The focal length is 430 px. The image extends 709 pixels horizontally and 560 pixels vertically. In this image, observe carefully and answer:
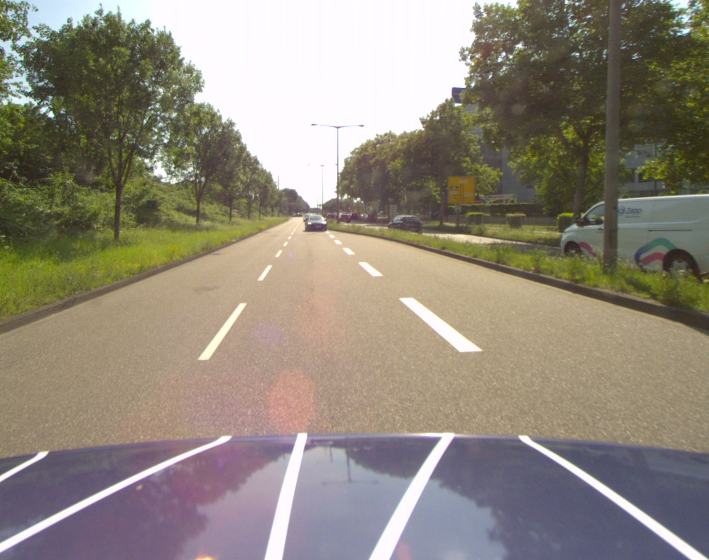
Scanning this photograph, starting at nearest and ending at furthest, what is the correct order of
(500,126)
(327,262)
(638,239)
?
(638,239)
(327,262)
(500,126)

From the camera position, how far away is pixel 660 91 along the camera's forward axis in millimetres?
21981

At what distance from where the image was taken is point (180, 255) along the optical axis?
49.1ft

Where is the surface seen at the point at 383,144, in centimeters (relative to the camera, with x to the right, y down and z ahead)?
(401, -2016, 6298)

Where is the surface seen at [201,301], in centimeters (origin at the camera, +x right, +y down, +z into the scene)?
(-312, 44, 856)

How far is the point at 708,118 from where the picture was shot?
23897 mm

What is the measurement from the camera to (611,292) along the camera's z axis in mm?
7978

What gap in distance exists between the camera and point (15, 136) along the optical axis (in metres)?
19.6

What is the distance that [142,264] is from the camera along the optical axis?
11.6 m

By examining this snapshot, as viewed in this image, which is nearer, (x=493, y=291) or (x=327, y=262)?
(x=493, y=291)

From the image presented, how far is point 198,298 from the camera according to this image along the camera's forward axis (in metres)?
8.89

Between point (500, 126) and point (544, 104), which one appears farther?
point (500, 126)

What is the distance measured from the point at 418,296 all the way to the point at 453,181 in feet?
118

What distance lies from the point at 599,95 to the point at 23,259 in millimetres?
22397

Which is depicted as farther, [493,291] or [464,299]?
[493,291]

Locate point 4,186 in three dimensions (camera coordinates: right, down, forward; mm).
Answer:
(-14243, -3692, 15602)

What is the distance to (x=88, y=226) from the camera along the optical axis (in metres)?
18.9

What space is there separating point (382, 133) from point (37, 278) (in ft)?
241

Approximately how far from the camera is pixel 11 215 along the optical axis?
14.5 meters

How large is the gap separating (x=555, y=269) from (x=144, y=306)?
9248 mm

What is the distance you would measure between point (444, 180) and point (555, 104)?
24.8 metres

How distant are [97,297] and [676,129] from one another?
2474cm

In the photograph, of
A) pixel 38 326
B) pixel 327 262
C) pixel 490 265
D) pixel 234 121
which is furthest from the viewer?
pixel 234 121
